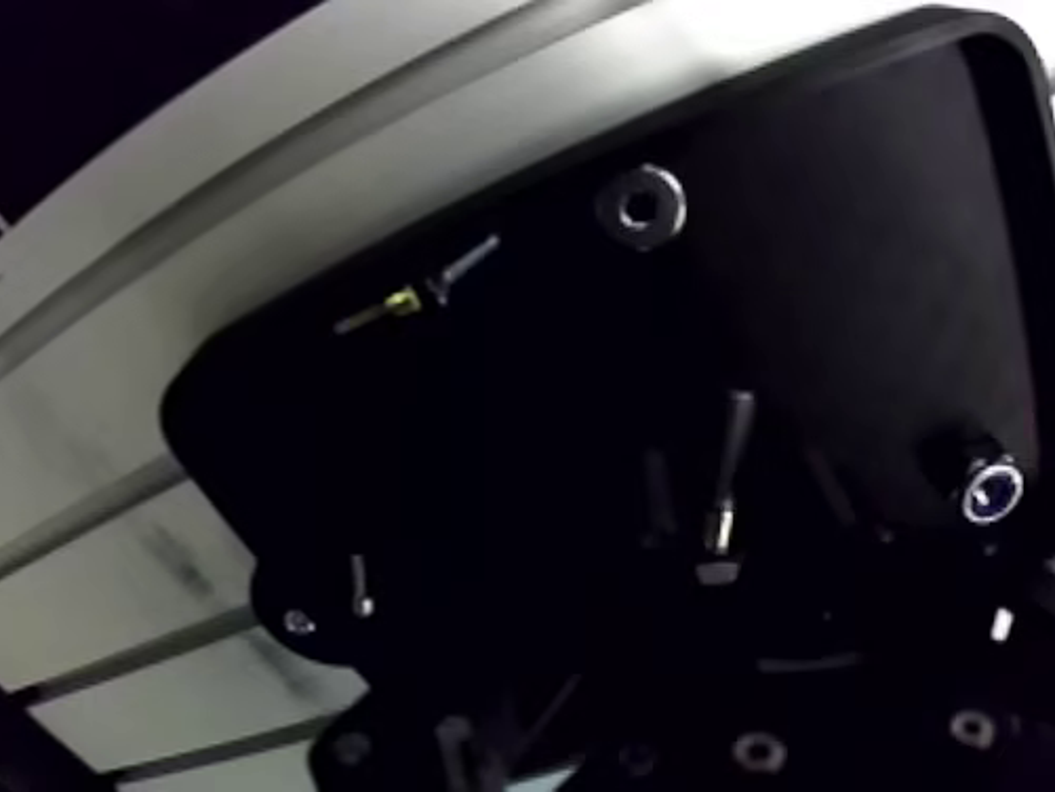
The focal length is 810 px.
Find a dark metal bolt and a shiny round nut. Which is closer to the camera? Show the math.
Dark metal bolt: pixel (723, 489), depth ≈ 18.0 cm
Shiny round nut: pixel (641, 205), depth ≈ 15.6 cm
Depths: 15.6 < 18.0
Closer: shiny round nut
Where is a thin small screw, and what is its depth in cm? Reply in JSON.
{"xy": [405, 300], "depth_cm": 15.8}
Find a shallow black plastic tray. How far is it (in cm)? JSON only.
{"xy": [862, 255], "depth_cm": 16.3}
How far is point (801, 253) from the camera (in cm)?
16.3
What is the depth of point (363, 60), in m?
0.14
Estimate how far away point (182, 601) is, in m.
0.21
